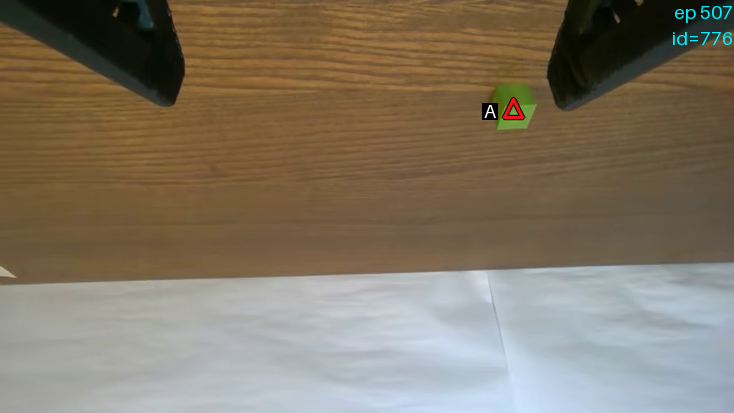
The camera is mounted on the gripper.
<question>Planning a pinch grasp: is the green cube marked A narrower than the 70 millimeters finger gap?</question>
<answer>Yes.</answer>
